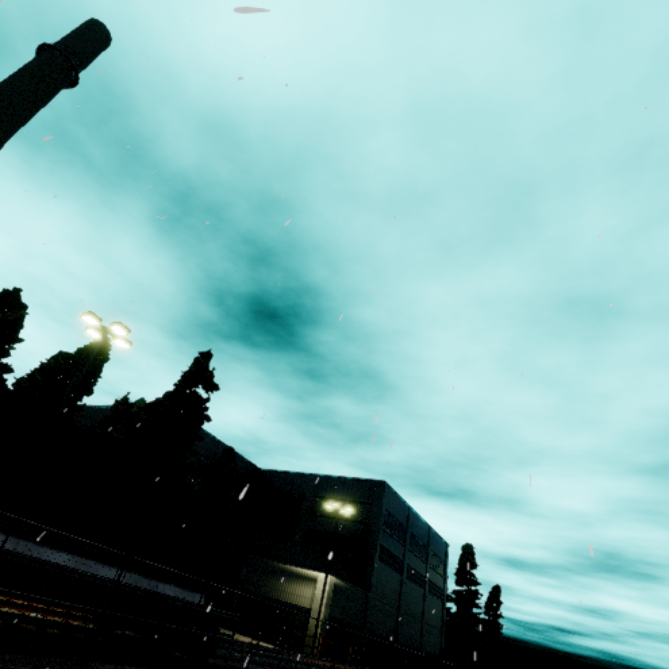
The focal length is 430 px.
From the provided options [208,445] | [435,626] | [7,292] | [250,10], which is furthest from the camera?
[435,626]

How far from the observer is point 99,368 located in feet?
102

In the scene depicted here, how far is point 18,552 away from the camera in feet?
27.3

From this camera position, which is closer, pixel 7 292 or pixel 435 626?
pixel 7 292

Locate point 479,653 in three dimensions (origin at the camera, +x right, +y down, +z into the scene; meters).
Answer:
(21.43, 48.30, 70.06)

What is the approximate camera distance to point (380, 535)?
43.1 meters

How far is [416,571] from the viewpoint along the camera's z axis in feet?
169

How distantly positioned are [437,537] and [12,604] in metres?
55.4

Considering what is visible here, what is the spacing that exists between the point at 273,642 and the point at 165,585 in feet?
89.4

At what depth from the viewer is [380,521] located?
142 ft

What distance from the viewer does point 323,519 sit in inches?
1806

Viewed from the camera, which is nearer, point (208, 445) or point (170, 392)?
point (170, 392)

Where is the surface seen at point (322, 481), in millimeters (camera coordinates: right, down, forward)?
(-1608, 16194, 48421)

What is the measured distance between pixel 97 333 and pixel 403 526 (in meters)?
41.1

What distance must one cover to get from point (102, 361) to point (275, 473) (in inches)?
1041

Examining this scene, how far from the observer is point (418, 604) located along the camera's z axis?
5082cm

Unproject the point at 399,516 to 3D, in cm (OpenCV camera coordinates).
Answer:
(669, 1965, 4832)

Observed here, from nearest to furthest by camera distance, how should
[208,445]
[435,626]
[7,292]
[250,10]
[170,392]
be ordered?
[250,10]
[170,392]
[7,292]
[208,445]
[435,626]

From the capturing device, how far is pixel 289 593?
34.9 m

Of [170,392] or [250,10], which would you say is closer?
[250,10]

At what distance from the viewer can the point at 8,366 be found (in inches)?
1197

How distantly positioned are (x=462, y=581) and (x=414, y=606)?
3021 cm

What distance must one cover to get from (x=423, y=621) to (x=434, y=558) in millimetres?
7912
